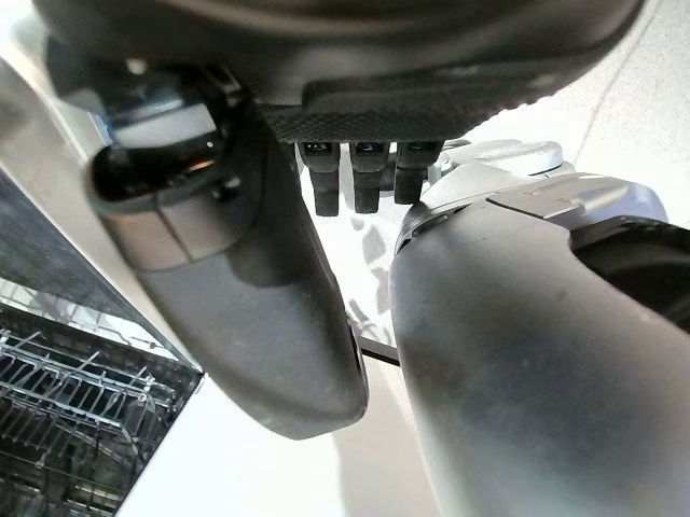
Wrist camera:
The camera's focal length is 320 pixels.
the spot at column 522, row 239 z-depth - 95 mm
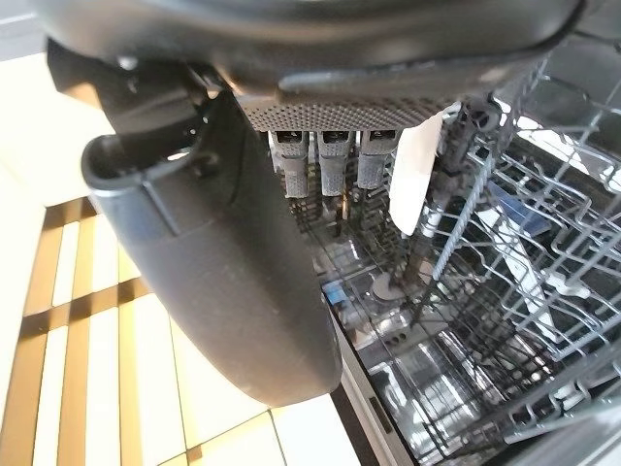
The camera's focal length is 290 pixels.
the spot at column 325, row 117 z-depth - 85 mm
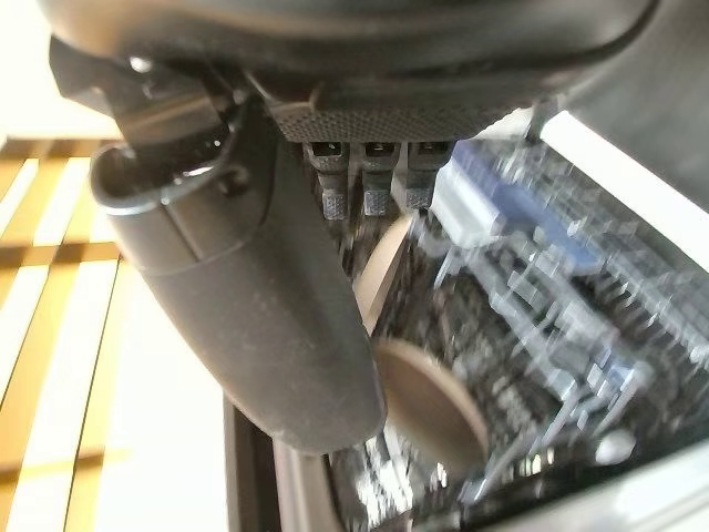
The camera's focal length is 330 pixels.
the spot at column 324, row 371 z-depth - 75 mm
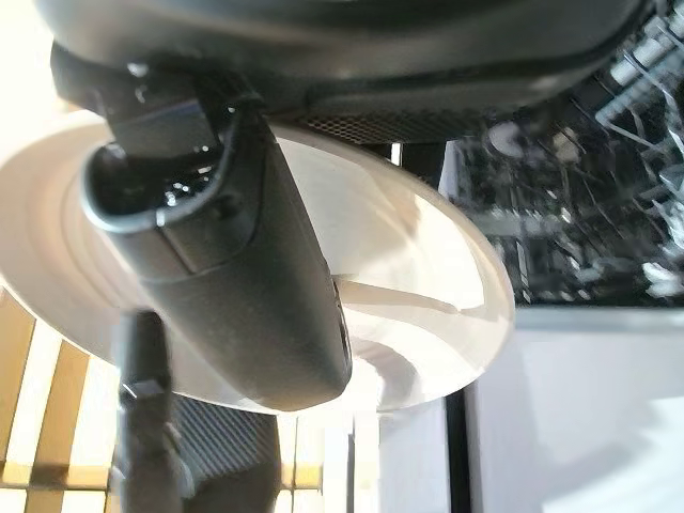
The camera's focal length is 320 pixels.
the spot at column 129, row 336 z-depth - 128 mm
